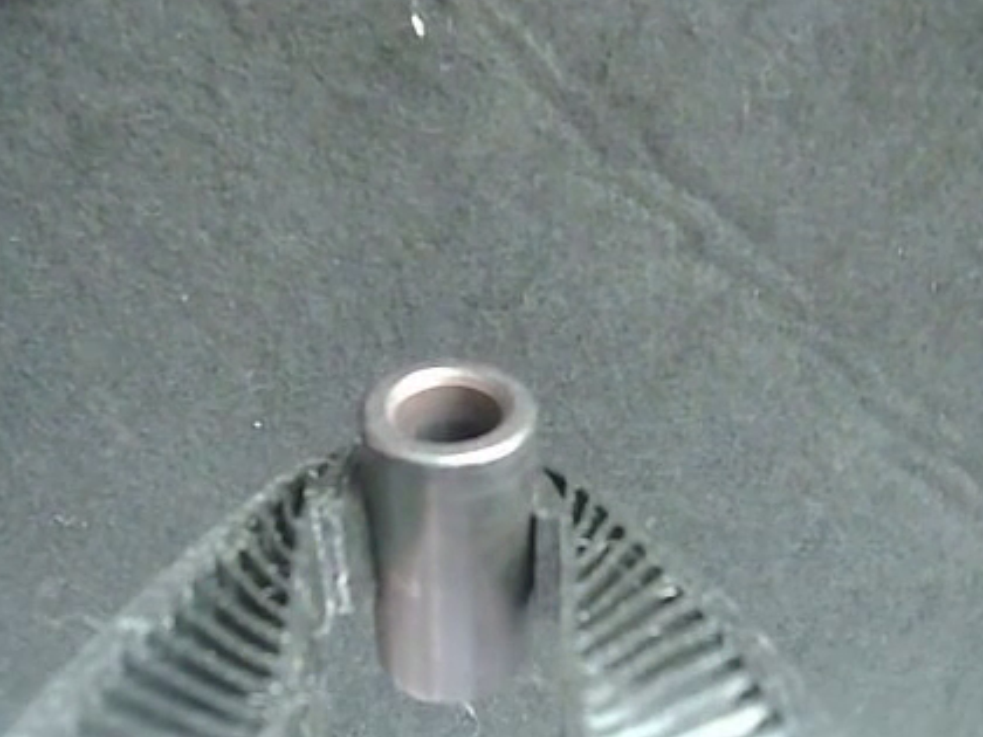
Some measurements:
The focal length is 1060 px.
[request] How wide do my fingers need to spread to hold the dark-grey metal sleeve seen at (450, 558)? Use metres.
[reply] 0.019m
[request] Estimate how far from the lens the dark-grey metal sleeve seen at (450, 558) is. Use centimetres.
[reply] 11.6cm
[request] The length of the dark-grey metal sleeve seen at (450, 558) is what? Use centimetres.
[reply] 4.1cm
